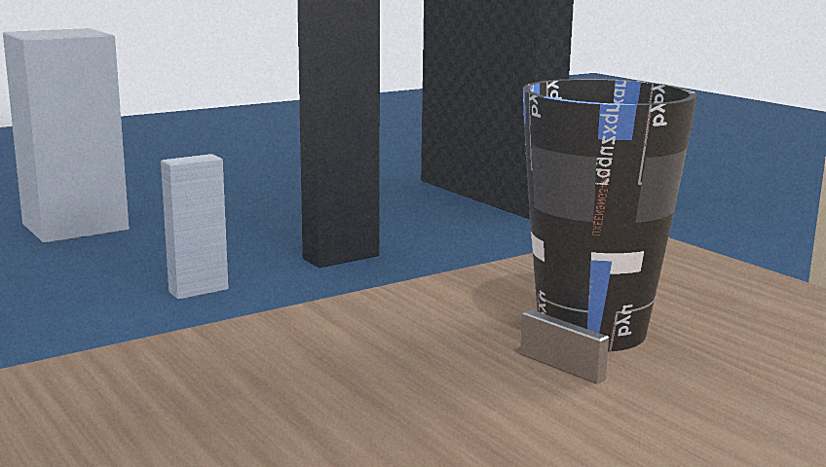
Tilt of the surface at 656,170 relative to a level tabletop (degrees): 84°
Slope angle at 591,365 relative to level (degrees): 90°
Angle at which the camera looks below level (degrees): 17°
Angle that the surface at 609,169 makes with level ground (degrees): 84°
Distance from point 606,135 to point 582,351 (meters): 0.117 metres
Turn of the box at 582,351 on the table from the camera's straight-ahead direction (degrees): 44°
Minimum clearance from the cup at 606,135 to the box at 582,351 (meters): 0.017 metres
